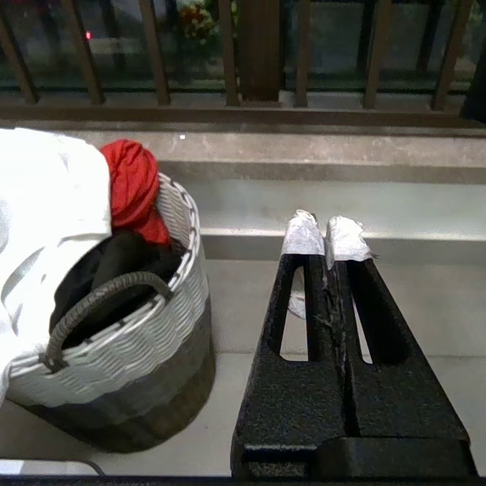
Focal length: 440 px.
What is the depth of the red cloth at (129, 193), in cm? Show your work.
Real size ≈ 7.1 cm
Opposite edges: (110, 197), (158, 189)
Size in the image = √((158 − 110)² + (197 − 189)²) = 49 px
Distance from the camera = focal length × real size / size in the image = 440 × 7.1 / 49 = 63.8 cm
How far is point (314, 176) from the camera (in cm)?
80.4
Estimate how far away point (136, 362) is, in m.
0.511
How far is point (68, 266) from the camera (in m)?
0.537
